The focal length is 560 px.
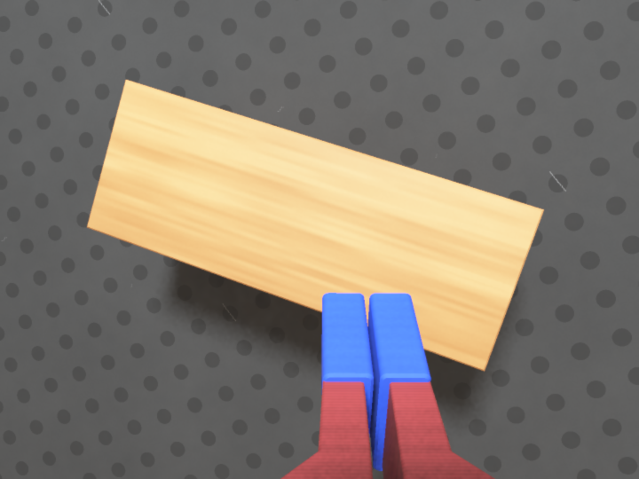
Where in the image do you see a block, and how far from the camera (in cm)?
(311, 218), 18.5 cm

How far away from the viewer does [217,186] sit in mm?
190

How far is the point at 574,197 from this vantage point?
0.245m

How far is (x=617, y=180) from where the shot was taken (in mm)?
241

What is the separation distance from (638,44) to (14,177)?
0.992 feet

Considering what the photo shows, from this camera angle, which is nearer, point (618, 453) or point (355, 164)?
point (355, 164)

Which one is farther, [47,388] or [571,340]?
[47,388]

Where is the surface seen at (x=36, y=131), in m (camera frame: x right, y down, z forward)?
(-0.146, -0.056, 0.290)

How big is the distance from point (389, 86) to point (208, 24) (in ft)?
0.302

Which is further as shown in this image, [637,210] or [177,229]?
[637,210]

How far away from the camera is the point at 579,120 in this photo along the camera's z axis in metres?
0.242

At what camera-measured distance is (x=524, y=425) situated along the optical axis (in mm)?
255

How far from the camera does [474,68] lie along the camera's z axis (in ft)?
0.815

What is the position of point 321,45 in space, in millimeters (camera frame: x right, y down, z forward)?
(1, -89, 260)

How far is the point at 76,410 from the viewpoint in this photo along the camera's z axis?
297 millimetres

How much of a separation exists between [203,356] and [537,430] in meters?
0.161

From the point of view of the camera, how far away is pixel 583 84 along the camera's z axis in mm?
241

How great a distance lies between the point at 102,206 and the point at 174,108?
43 millimetres
